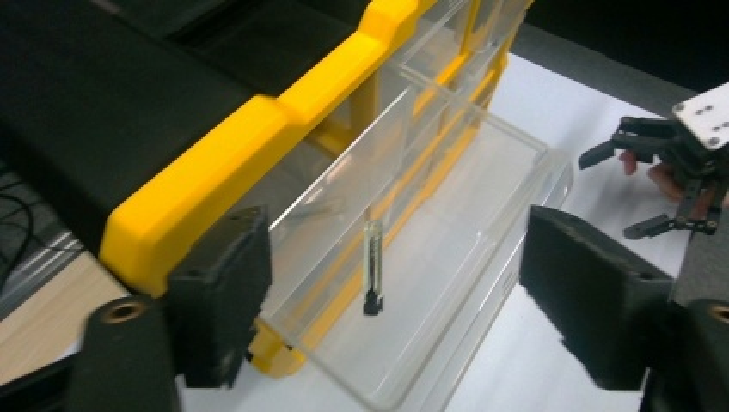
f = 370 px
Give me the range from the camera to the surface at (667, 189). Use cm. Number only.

41.0

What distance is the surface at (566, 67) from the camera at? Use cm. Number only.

142.8

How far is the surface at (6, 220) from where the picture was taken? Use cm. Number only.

120.6

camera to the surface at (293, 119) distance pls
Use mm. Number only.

132

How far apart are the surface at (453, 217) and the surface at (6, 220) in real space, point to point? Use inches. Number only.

58.1

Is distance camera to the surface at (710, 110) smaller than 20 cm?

no

